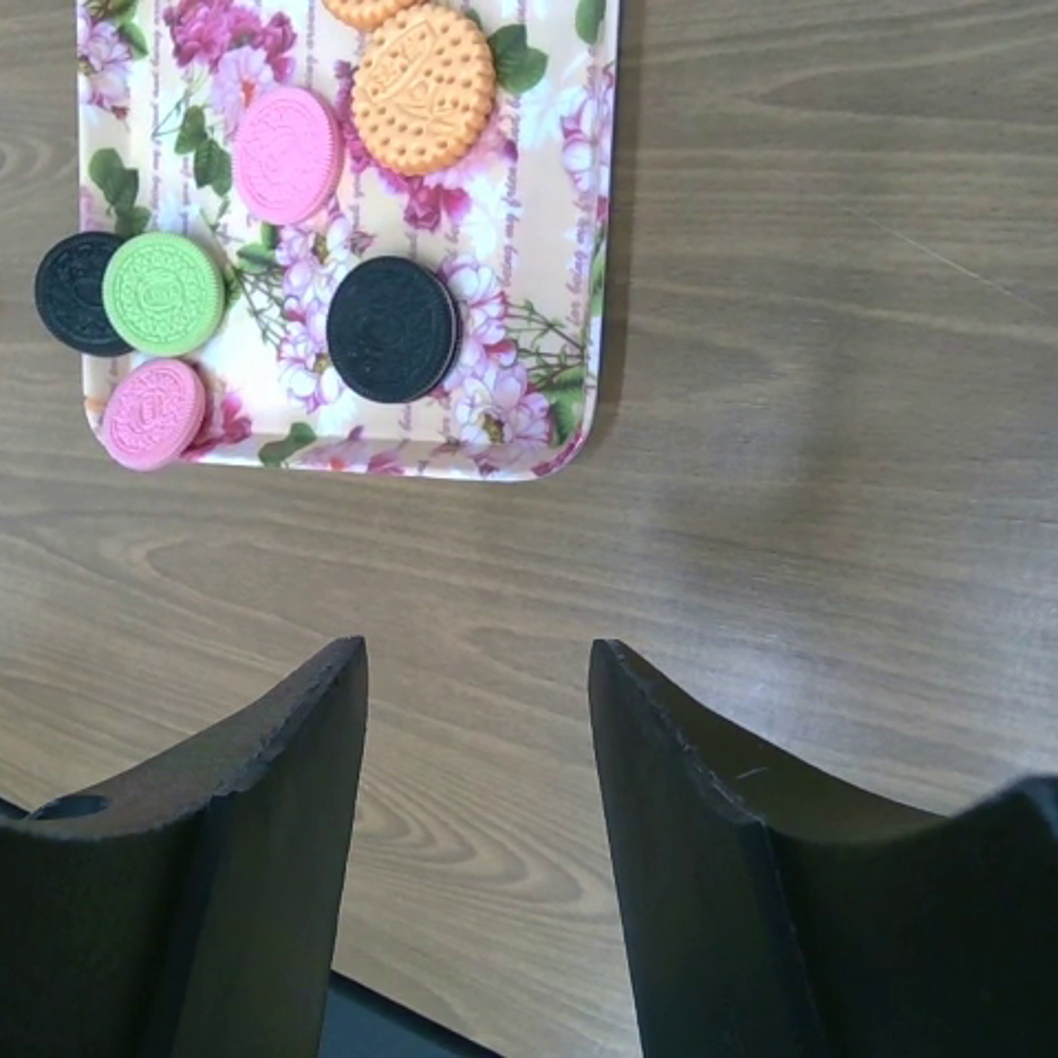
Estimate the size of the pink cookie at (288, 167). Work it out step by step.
True size ≈ 4.4 cm
Endpoints: (288, 89), (288, 223)
Apparent size = 223 − 89 = 134 px
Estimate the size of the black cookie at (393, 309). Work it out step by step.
True size ≈ 4.5 cm
Endpoints: (393, 258), (393, 402)
Apparent size = 402 − 258 = 144 px
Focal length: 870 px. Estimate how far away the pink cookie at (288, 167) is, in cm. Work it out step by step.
Distance = focal length × true size ÷ apparent size = 870 × 4.4 ÷ 134 = 28.6 cm
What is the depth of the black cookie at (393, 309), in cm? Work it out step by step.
Distance = focal length × true size ÷ apparent size = 870 × 4.5 ÷ 144 = 27.2 cm
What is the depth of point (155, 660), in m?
0.36
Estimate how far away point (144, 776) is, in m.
0.09
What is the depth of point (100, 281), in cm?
32.1
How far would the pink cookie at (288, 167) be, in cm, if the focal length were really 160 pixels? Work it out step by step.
Distance = focal length × true size ÷ apparent size = 160 × 4.4 ÷ 134 = 5.3 cm
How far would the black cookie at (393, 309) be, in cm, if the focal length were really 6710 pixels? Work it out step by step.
Distance = focal length × true size ÷ apparent size = 6710 × 4.5 ÷ 144 = 209.7 cm
